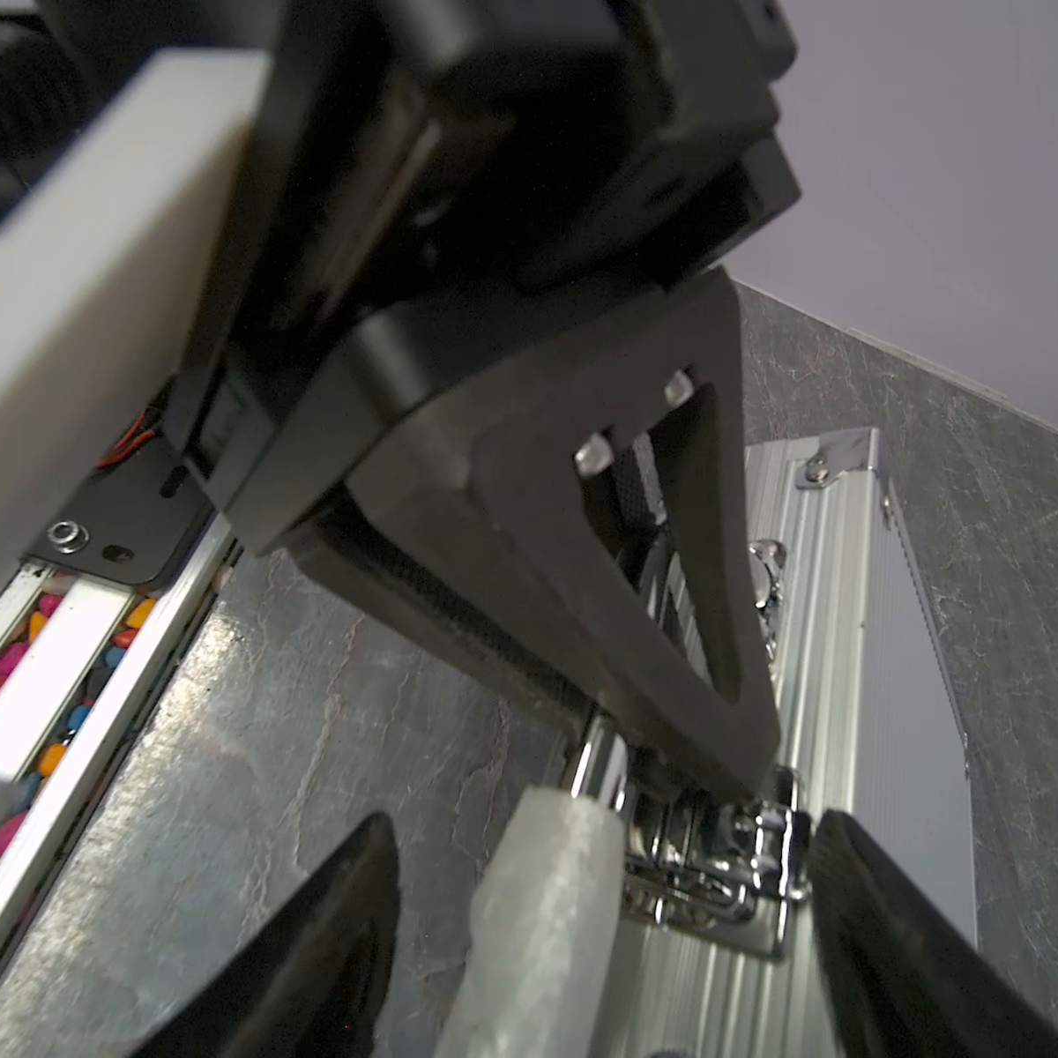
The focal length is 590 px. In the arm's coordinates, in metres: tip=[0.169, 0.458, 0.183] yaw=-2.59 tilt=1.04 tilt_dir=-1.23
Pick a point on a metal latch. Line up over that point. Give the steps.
Metal latch: at (721, 851)
Where the gripper would land: (602, 853)
Error right in the picture ~ 0.021 m
Error up in the picture ~ 0.001 m
Picture right, in the arm's axes = (cos(yaw), sin(yaw)) = (cos(-2.59), sin(-2.59)) = (-0.852, -0.524)
Picture up, in the arm's axes = (-sin(yaw), cos(yaw)) = (0.524, -0.852)
Move = error right * picture right + error up * picture up = 0.021 * (-0.852, -0.524) + 0.001 * (0.524, -0.852) = (-0.017, -0.012) m
Target = tip + move = (0.169, 0.458) + (-0.017, -0.012) = (0.152, 0.446) m
Distance to move = sqrt((-0.017)**2 + (-0.012)**2) = 0.021 m
Lined up before moving (within 0.02 m)? 0.021 >= 0.02, so no
